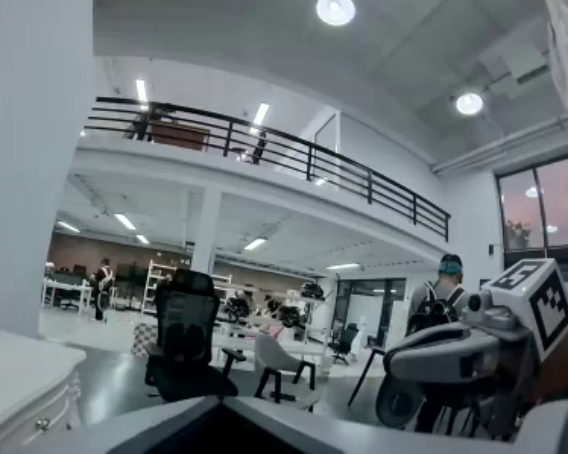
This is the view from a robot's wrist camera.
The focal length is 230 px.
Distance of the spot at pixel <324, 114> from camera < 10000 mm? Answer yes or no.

Yes

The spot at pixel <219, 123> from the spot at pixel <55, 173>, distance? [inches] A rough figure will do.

~127 in

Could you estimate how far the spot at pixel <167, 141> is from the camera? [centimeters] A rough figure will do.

~319 cm

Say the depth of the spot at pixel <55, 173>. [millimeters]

~805 mm

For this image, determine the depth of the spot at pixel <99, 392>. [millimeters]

~1207 mm

